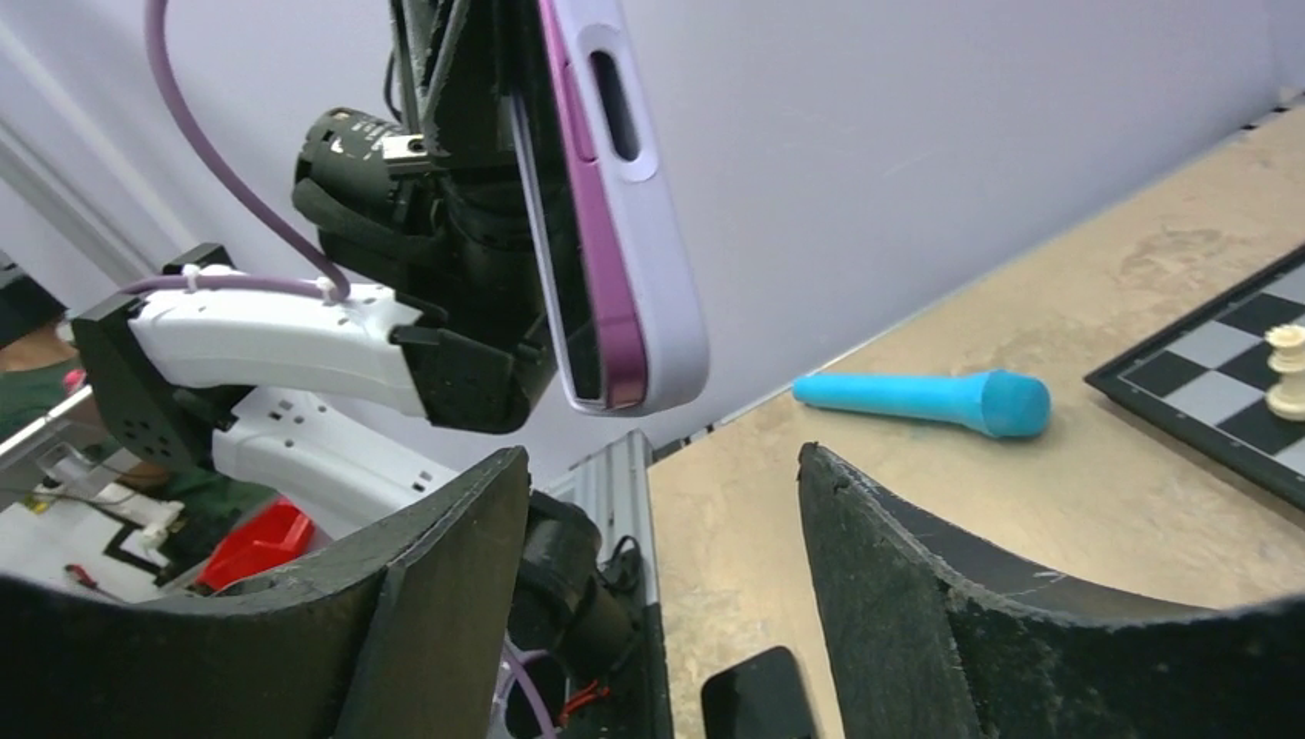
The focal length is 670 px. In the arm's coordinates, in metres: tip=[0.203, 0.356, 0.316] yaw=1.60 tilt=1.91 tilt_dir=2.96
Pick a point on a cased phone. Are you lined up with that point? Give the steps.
Cased phone: at (608, 200)
Going straight down, the gripper lands: below the image
Offset right in the image: about 0.028 m
Offset up in the image: about -0.016 m (measured parallel to the ground, though from here the point appears above the landing spot)
Image right, in the arm's axes = (cos(yaw), sin(yaw)) = (cos(1.60), sin(1.60)) = (-0.029, 1.000)
Image up, in the arm's axes = (-sin(yaw), cos(yaw)) = (-1.000, -0.029)
Move = offset right * image right + offset up * image up = 0.028 * (-0.029, 1.000) + (-0.016) * (-1.000, -0.029) = (0.015, 0.028) m
Target = tip + move = (0.203, 0.356) + (0.015, 0.028) = (0.218, 0.384) m
Length of the move = sqrt(0.015^2 + 0.028^2) = 0.032 m
Lined up (within 0.02 m)? 0.032 >= 0.02, so no
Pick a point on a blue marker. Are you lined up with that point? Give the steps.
Blue marker: at (924, 397)
Going straight down, the gripper lands: below the image
Offset right in the image: about 0.107 m
Offset up in the image: about 0.343 m
Image right, in the arm's axes = (cos(yaw), sin(yaw)) = (cos(1.60), sin(1.60)) = (-0.029, 1.000)
Image up, in the arm's axes = (-sin(yaw), cos(yaw)) = (-1.000, -0.029)
Move = offset right * image right + offset up * image up = 0.107 * (-0.029, 1.000) + 0.343 * (-1.000, -0.029) = (-0.346, 0.097) m
Target = tip + move = (0.203, 0.356) + (-0.346, 0.097) = (-0.143, 0.453) m
Length of the move = sqrt((-0.346)^2 + 0.097^2) = 0.359 m
Lined up (within 0.02 m)? 0.359 >= 0.02, so no
